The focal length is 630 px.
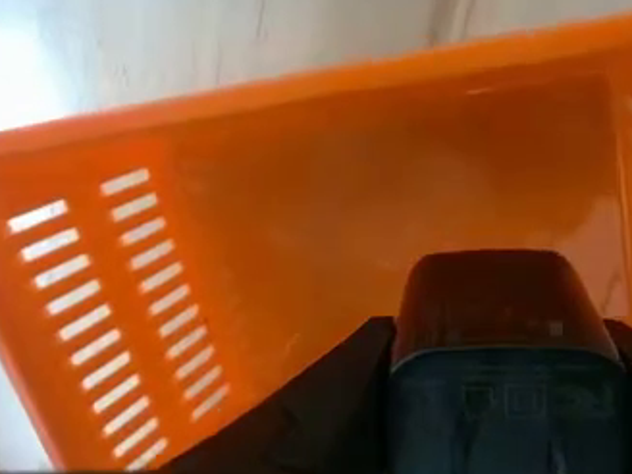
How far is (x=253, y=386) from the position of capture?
0.21 meters

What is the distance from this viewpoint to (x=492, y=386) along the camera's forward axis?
0.08m

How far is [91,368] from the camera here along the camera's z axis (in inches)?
6.57

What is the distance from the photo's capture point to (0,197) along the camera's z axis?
147 millimetres

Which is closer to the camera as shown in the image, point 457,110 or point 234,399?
point 457,110

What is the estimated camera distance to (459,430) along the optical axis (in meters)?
0.08

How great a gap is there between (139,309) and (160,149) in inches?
1.72

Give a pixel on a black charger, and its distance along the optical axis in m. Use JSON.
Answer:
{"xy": [500, 415], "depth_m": 0.077}

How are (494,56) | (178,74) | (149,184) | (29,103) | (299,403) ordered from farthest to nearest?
(29,103) > (178,74) > (149,184) > (494,56) > (299,403)

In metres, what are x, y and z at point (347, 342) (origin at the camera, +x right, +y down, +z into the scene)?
(0.005, 0.016, 0.095)

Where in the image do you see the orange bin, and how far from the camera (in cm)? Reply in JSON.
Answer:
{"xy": [106, 251], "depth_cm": 17.0}

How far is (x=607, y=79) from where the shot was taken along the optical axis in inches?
5.80

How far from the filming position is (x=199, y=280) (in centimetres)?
19.7

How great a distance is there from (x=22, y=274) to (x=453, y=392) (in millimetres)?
111

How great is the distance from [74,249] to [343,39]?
9.0cm

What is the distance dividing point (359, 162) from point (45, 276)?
83mm

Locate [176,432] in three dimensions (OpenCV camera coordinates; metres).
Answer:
(-0.038, 0.056, 0.188)

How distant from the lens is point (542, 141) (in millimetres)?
161

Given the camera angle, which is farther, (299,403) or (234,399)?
(234,399)
